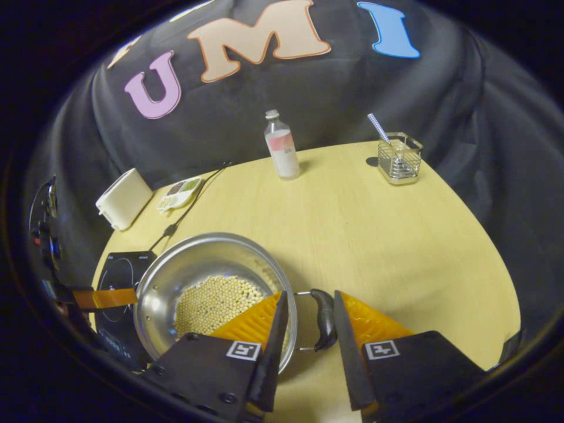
How far are pixel (436, 114) and pixel (248, 333) from each other? (in centimetres) Round it. Write numbers in words. Answer: Seventy-six centimetres.
Depth to pixel (358, 146), please. (in centimetres) Round it. Write numbers in words. Answer: Fifty-five centimetres.
Report the point-to-point distance between pixel (303, 119) and pixel (358, 146). (in centimetres) Round it. Write numbers in words. Answer: Twenty centimetres.
Depth order question: does pixel (436, 114) come after pixel (248, 333) going away from the camera? Yes or no? Answer: Yes.
Tell me how far into the scene pixel (322, 275) sits, measured from the camera. (in centimetres) Round it. Write numbers in words. Answer: Twenty-seven centimetres.
How far does pixel (171, 197) lie from the point of view of this shot? (in centimetres) Round it. Write numbers in words. Answer: Fifty-seven centimetres.
